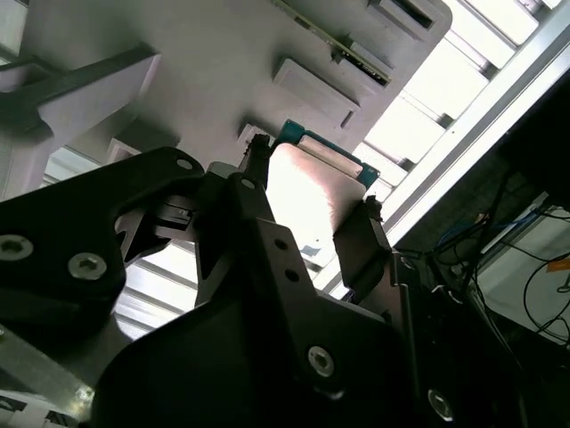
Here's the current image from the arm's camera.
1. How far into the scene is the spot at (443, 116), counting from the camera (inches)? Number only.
9.6
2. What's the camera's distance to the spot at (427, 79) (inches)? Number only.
9.1
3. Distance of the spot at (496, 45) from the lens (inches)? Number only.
8.7
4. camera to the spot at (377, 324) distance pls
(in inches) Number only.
3.4
